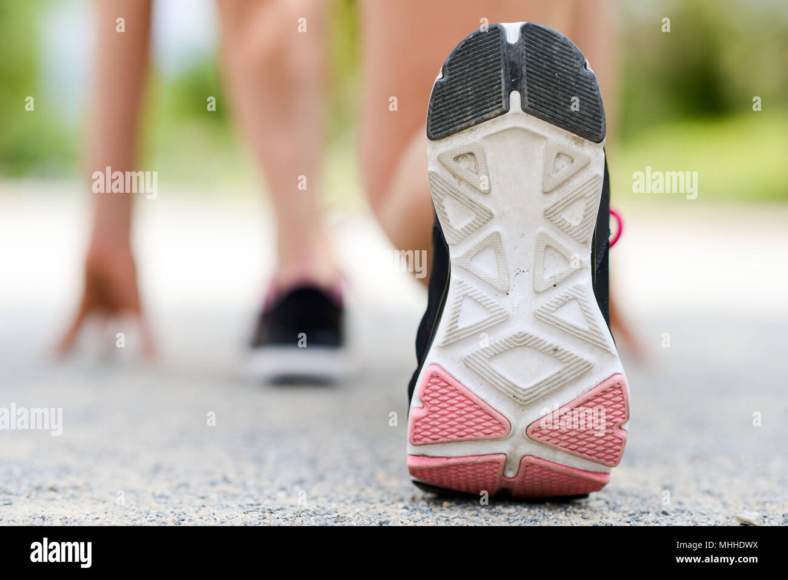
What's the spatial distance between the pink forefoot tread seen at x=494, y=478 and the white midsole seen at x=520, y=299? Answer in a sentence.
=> Measured in 3D, the distance from the pink forefoot tread seen at x=494, y=478 to the white midsole seen at x=520, y=299 is 7.7cm.
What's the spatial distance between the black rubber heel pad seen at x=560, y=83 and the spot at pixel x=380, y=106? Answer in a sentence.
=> Measured in 3D, the distance from the black rubber heel pad seen at x=560, y=83 to the spot at pixel x=380, y=106 is 16.4cm.
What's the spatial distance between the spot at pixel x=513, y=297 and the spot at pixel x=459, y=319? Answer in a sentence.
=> Measured in 3D, the distance from the spot at pixel x=513, y=297 to the spot at pixel x=459, y=319 is 2.4cm.
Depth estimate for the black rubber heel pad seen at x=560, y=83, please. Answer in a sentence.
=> From the viewpoint of this photo, the black rubber heel pad seen at x=560, y=83 is 51.5cm away.
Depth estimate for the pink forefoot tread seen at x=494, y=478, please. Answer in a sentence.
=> Measured from the camera, the pink forefoot tread seen at x=494, y=478 is 53.6cm away.
